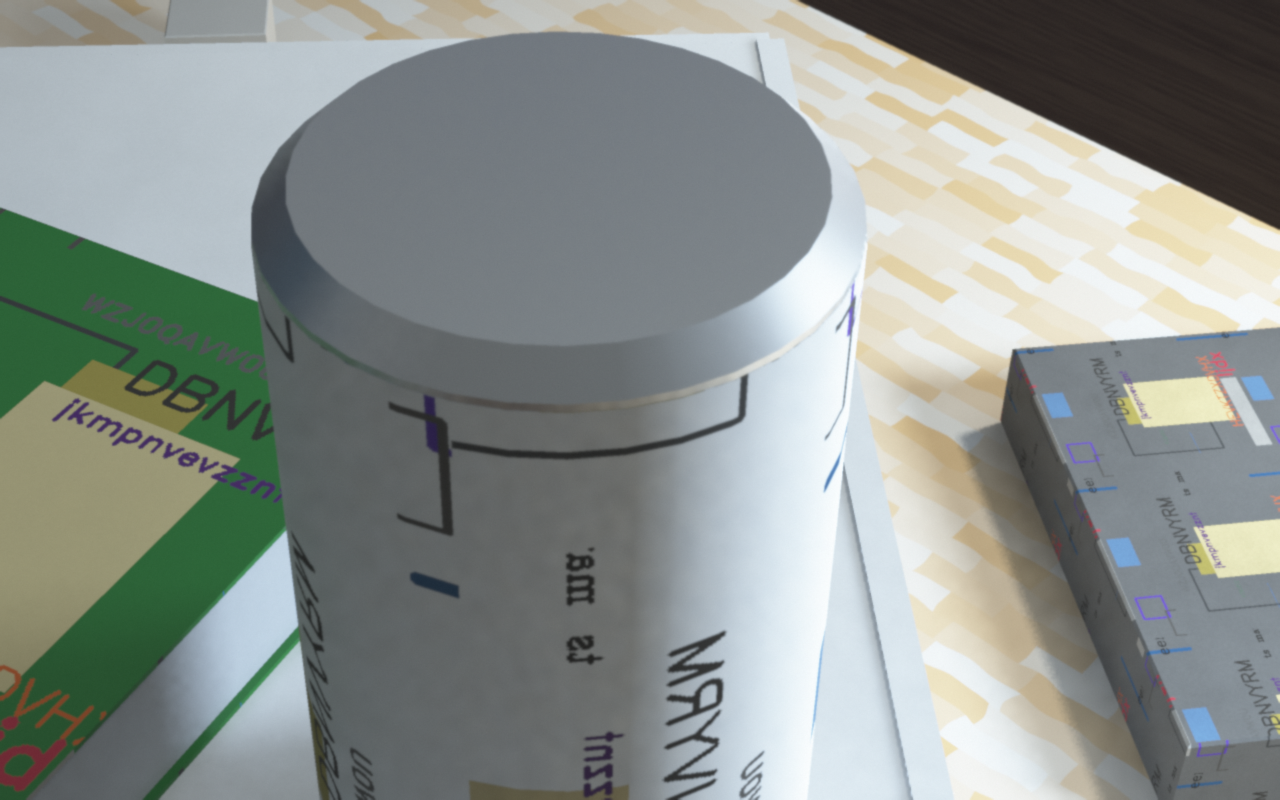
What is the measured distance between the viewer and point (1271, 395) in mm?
682

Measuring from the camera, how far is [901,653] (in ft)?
1.118

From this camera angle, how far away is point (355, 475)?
221 millimetres

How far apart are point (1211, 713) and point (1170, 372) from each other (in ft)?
0.476

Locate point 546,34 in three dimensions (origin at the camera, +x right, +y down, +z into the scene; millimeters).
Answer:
(-11, -43, 249)

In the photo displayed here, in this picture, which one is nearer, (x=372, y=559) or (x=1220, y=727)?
(x=372, y=559)

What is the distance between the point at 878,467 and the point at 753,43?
142mm

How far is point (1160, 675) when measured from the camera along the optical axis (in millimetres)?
591

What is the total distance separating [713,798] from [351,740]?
0.043m

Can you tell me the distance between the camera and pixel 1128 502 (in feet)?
2.110

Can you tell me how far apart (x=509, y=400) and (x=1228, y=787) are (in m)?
0.431

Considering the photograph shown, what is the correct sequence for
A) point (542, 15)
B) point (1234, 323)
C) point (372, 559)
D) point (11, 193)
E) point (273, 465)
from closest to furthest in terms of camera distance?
point (372, 559), point (273, 465), point (11, 193), point (1234, 323), point (542, 15)

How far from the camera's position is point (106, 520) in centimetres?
32.5

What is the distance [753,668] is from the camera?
0.795ft

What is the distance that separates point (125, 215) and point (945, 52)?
2184 millimetres

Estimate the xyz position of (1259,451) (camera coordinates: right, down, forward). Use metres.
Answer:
(0.191, 0.016, 0.662)

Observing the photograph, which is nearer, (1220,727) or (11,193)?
(11,193)

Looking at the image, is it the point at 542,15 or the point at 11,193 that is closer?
the point at 11,193

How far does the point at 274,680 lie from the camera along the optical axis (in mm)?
335

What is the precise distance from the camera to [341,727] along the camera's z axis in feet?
0.837

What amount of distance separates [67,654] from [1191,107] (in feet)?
7.510

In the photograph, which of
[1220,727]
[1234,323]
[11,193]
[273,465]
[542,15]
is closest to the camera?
[273,465]

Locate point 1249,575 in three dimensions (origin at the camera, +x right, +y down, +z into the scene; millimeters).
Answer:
(177, 51, 621)
